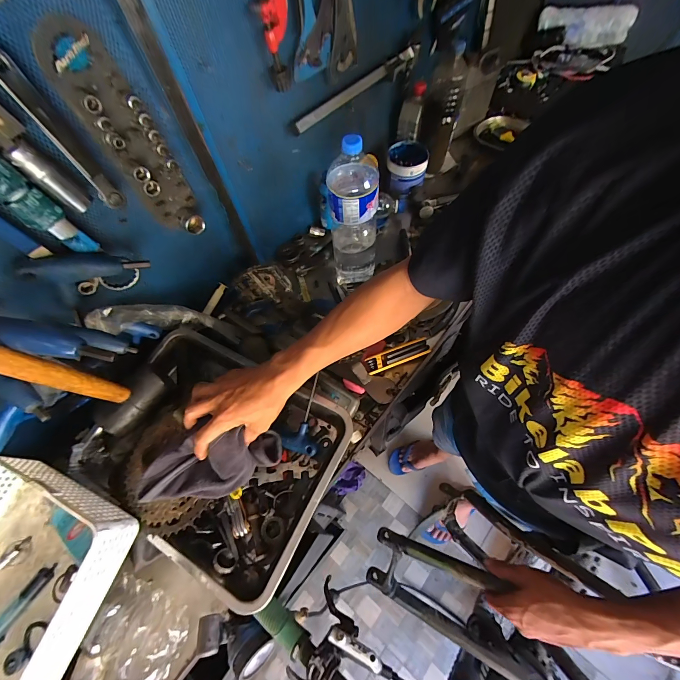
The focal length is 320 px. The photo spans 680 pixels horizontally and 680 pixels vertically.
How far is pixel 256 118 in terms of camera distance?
51.7 centimetres

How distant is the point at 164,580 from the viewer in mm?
491

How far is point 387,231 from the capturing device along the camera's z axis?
0.829 meters

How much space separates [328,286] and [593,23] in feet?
3.567

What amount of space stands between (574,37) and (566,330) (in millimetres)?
1235

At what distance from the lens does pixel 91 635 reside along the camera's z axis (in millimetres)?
418

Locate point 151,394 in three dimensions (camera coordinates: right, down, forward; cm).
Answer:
(-30.0, 8.7, 50.3)

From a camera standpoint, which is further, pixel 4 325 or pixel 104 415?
pixel 104 415

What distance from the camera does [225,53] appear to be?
44.9cm

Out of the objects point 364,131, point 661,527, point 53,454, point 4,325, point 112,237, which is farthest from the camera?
point 364,131

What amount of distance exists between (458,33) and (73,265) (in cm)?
97.9

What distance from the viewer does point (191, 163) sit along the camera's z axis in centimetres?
48.5

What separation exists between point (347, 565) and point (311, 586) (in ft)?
0.488

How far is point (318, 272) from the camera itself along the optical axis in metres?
0.740

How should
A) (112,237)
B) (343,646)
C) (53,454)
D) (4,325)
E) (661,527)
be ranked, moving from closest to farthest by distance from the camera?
(661,527), (4,325), (343,646), (112,237), (53,454)

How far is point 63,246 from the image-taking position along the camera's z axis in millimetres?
405

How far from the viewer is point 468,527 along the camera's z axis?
1.166m

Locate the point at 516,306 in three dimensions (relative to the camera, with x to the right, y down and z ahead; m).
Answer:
(0.148, -0.028, 0.266)

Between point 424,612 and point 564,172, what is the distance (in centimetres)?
61.2

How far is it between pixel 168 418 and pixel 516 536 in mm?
632

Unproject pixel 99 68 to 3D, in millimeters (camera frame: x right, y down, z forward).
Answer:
(-267, -301, 351)

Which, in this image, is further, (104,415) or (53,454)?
(53,454)

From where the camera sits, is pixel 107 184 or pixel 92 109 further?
pixel 107 184
